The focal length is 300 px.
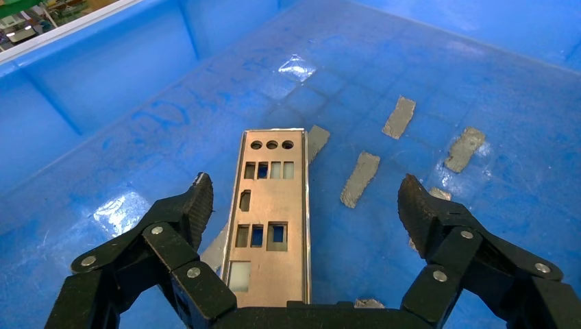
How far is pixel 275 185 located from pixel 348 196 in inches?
1.94

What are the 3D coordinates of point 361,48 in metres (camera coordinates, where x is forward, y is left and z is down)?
(0.306, -0.072, -0.123)

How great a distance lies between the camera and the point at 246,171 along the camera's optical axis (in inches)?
8.07

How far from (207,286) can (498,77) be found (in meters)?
0.299

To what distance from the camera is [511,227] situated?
17.7 cm

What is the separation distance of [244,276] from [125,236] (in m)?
0.068

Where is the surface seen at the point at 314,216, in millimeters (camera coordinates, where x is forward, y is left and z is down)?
(193, -15, 31)

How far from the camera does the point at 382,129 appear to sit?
0.234 m

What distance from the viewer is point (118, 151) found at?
0.240 m

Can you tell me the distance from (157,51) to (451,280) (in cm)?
28.2

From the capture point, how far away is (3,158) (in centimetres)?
21.6

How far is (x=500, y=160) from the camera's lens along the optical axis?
20.8 centimetres

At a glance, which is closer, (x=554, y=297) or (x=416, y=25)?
(x=554, y=297)

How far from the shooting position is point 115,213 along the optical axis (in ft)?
0.668

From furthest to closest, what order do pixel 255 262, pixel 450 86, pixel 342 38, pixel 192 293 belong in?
pixel 342 38
pixel 450 86
pixel 255 262
pixel 192 293

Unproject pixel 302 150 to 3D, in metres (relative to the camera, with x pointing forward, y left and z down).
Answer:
(0.206, -0.008, -0.012)

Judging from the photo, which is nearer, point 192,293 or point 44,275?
point 192,293

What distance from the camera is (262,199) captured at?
0.186m

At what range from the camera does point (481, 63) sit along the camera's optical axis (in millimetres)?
279

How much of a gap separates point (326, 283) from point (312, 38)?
0.258 m

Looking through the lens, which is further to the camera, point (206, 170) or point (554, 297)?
point (206, 170)

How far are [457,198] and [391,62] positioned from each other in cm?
15.6

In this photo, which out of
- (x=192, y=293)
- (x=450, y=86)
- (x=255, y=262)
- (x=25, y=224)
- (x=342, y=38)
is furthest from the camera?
(x=342, y=38)
